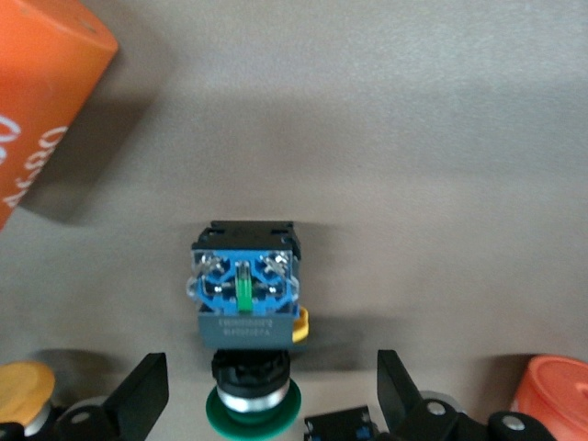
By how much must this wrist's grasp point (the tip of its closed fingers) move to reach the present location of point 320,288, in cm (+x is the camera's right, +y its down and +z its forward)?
(2.0, -3.6, -1.5)

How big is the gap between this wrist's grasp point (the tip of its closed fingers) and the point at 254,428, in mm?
34

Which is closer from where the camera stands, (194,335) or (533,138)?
(533,138)

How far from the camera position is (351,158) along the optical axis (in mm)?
130

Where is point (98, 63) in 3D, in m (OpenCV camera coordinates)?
(-0.057, -0.047, 0.102)

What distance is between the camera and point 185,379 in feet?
0.544

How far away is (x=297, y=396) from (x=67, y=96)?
131mm

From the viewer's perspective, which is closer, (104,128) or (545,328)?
(104,128)

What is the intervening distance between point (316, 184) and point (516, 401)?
0.426 feet

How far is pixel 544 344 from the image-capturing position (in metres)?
0.159

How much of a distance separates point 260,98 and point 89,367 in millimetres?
144

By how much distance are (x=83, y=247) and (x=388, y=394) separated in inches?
5.22

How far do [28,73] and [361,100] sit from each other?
97 mm

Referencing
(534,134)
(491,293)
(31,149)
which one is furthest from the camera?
(491,293)

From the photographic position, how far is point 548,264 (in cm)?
14.5

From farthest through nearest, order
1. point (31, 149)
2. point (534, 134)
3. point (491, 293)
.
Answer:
1. point (491, 293)
2. point (534, 134)
3. point (31, 149)

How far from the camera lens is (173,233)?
0.141 m

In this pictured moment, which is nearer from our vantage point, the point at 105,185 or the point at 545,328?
the point at 105,185

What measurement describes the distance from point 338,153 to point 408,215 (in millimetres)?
37

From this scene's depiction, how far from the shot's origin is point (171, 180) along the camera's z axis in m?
0.133

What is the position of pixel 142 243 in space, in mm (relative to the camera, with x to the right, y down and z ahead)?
(-62, 8, 142)

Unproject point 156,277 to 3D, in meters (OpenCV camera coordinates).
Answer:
(-0.058, 0.022, 0.147)

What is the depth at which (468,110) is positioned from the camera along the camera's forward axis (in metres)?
0.124

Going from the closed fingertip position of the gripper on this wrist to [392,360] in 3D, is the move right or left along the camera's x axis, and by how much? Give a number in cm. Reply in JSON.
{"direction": "right", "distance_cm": 4.8}

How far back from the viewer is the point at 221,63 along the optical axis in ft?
0.392

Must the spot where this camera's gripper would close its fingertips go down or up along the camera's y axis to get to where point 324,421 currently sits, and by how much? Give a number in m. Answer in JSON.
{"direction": "down", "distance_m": 0.032}

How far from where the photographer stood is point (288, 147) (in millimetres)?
129
